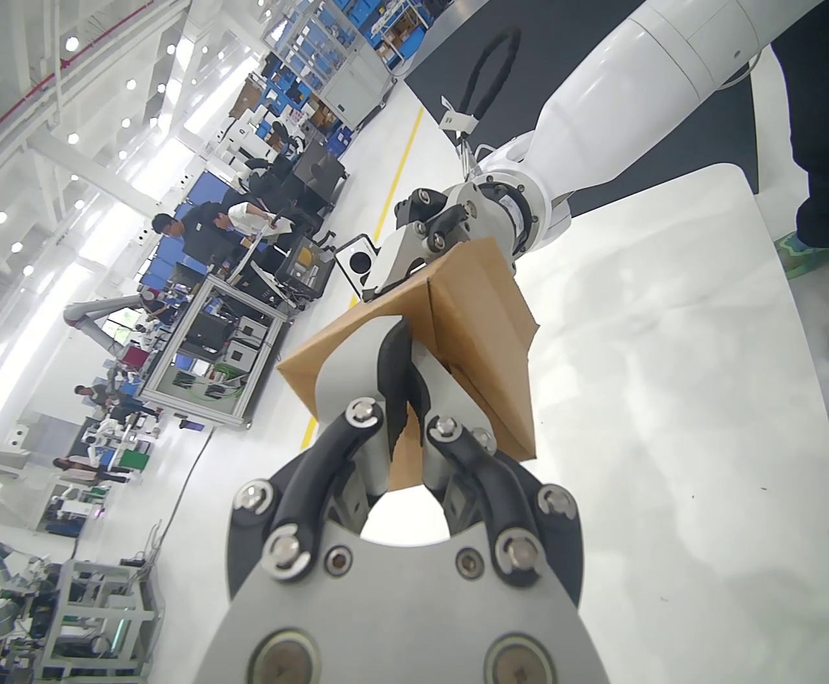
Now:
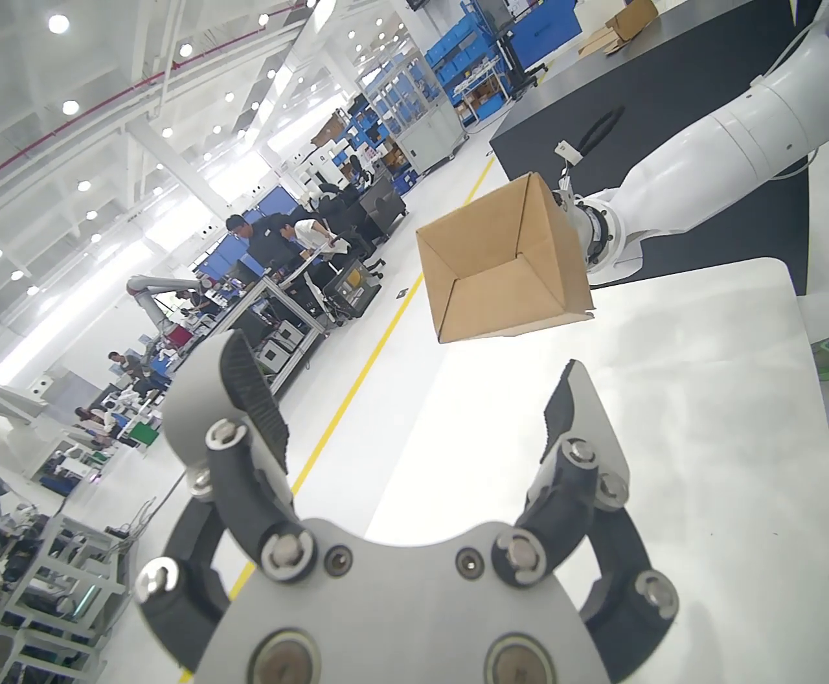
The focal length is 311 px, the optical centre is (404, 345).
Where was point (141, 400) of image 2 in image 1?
[122, 427]
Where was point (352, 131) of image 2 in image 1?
[271, 95]
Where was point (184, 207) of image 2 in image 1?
[112, 216]
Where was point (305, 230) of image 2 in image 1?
[240, 215]
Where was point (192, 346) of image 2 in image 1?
[151, 365]
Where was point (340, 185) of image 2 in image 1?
[269, 158]
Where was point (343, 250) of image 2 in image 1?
[287, 229]
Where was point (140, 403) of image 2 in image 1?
[122, 430]
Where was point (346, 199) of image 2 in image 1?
[278, 172]
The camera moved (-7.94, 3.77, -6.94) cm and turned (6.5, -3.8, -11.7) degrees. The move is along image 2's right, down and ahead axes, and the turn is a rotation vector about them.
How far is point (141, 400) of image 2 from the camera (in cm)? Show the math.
Same point in image 1: (122, 427)
Lens distortion: too large to triangulate
Estimated depth ≈ 633.5 cm
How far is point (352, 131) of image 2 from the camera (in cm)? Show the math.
Same point in image 1: (271, 95)
Lens distortion: too large to triangulate
Estimated depth ≈ 685.4 cm
